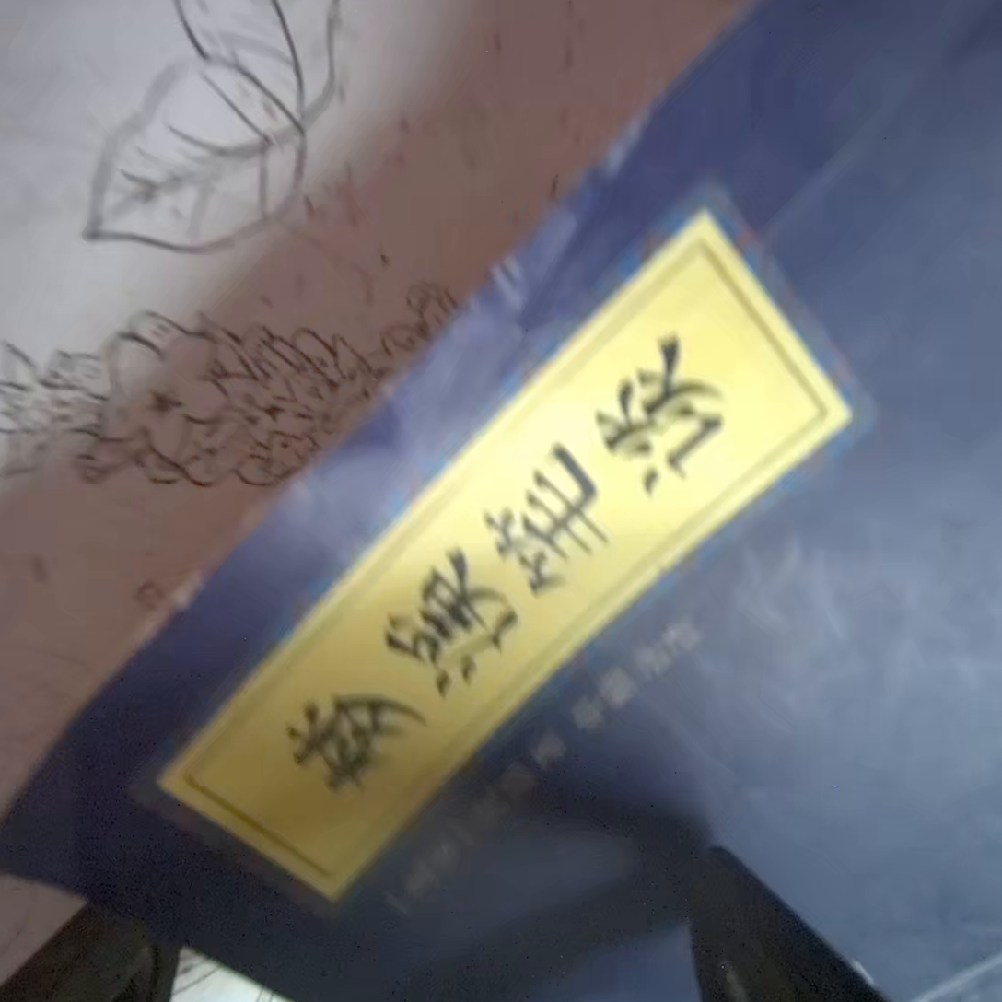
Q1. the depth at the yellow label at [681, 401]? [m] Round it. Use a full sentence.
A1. The distance between the lens and the yellow label at [681, 401] is 0.07 metres.

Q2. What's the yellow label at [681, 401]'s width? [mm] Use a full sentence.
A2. The yellow label at [681, 401] has a width of 30 millimetres.

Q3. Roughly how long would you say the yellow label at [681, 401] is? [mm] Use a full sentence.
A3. End to end, the yellow label at [681, 401] spans about 91 millimetres.

